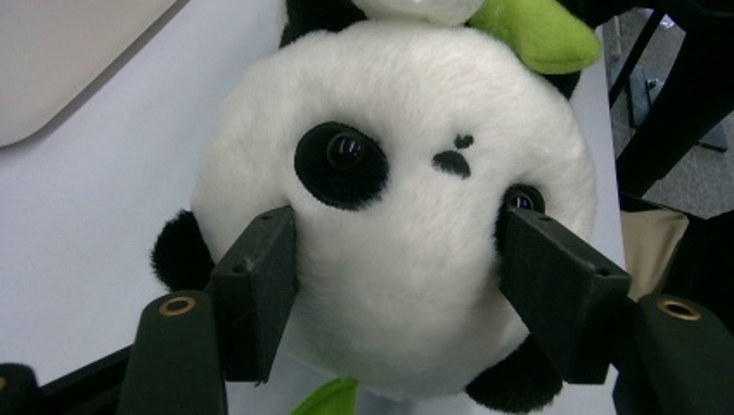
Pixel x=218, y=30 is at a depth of 0.259 metres.
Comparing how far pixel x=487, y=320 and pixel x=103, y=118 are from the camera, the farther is pixel x=103, y=118.
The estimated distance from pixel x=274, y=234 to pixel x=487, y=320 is 0.066 metres.
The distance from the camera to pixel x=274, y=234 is 0.078 metres.
